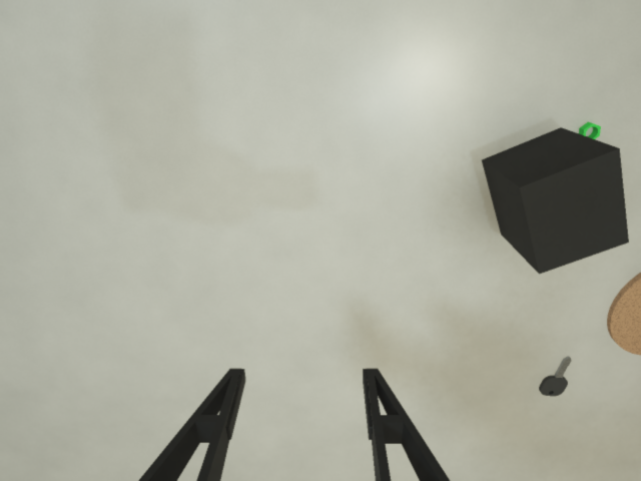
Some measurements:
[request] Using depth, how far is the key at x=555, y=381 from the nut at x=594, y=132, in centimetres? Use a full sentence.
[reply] A string stretched from the key at x=555, y=381 to the nut at x=594, y=132 would measure 20.2 cm.
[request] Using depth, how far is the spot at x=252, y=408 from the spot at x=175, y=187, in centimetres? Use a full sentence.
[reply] A string stretched from the spot at x=252, y=408 to the spot at x=175, y=187 would measure 19.9 cm.
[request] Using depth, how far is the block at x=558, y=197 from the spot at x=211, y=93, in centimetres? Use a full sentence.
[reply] A string stretched from the block at x=558, y=197 to the spot at x=211, y=93 would measure 19.3 cm.
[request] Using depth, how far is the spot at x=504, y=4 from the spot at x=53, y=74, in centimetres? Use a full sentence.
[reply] A string stretched from the spot at x=504, y=4 to the spot at x=53, y=74 would measure 24.4 cm.
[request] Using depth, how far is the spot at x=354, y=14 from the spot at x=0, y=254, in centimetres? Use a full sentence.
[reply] A string stretched from the spot at x=354, y=14 to the spot at x=0, y=254 would measure 27.1 cm.
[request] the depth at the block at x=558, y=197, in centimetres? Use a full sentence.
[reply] The estimated depth of the block at x=558, y=197 from the camera is 20.3 cm.
